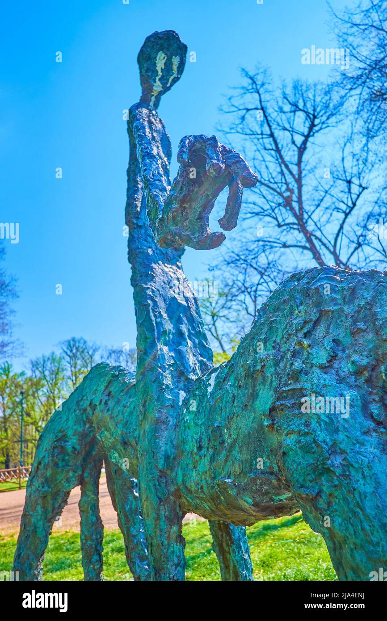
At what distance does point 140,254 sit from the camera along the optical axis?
3.53 meters

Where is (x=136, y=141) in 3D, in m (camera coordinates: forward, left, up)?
(3.70, 0.38, 1.12)

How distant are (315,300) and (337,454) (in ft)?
1.88

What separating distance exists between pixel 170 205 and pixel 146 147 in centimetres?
105

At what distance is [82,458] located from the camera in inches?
155

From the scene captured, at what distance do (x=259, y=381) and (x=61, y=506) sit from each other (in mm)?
2364

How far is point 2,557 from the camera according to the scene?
8.45 meters

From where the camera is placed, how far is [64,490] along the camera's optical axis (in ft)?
12.8

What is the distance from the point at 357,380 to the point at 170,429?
135cm

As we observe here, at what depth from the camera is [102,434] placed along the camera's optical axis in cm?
374

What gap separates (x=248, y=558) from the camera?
3.24 metres

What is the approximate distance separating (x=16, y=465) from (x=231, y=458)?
26886 mm

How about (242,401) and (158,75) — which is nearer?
(242,401)

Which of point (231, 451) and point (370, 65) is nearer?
point (231, 451)

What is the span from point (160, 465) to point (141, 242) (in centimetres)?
144

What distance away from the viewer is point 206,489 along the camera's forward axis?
2.52 m

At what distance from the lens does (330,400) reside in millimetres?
1823

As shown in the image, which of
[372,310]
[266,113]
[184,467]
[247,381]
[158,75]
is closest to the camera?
[372,310]

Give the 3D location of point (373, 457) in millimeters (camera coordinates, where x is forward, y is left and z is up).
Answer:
(1688, -549, -447)

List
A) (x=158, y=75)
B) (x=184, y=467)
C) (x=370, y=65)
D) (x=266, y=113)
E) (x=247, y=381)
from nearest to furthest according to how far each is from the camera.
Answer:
(x=247, y=381) → (x=184, y=467) → (x=158, y=75) → (x=370, y=65) → (x=266, y=113)

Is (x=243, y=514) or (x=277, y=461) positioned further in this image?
(x=243, y=514)

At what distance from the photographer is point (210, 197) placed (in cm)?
260

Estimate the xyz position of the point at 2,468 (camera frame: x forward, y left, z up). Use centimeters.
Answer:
(2647, 910, -754)
